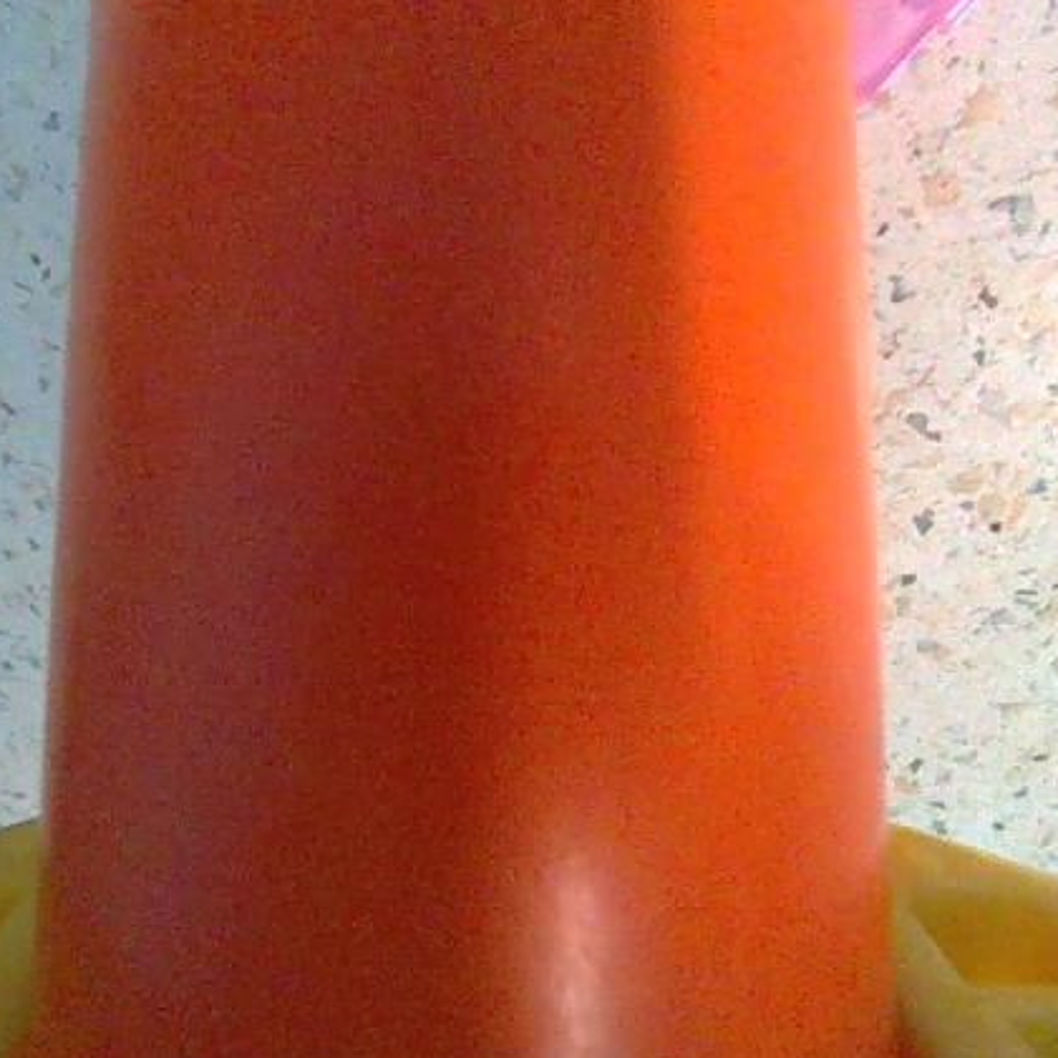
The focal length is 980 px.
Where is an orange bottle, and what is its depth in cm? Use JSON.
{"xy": [467, 678], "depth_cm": 4.9}
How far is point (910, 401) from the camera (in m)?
0.122
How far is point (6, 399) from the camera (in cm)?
16.3
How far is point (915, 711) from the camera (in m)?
0.141
